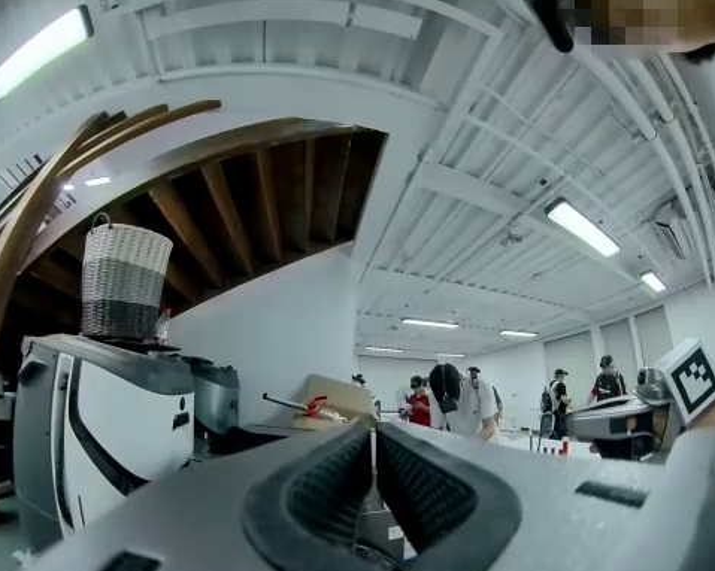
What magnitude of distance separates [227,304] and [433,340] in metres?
5.47

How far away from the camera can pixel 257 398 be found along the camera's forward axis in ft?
5.56

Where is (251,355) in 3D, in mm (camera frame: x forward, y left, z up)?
(1822, 935, -593)

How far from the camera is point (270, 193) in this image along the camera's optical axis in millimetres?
1436

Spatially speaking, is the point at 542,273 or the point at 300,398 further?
the point at 542,273

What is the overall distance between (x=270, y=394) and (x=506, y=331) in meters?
5.93

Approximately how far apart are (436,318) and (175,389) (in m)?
5.00

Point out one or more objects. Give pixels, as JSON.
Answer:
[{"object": "woven basket", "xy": [124, 282]}]

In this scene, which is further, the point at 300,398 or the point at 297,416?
the point at 300,398

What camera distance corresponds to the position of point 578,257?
8.052 feet

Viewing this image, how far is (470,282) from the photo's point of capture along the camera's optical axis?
11.476 feet

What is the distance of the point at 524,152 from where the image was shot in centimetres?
139.5

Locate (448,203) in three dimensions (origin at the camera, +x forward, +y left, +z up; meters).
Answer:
(2.050, -0.862, 0.811)

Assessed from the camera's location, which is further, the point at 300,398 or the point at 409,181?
the point at 300,398

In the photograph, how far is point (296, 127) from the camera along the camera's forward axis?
3.530ft

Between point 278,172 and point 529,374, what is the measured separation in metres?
7.62

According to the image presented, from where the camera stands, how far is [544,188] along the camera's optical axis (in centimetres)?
160.9

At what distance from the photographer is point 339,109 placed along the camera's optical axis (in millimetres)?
1093
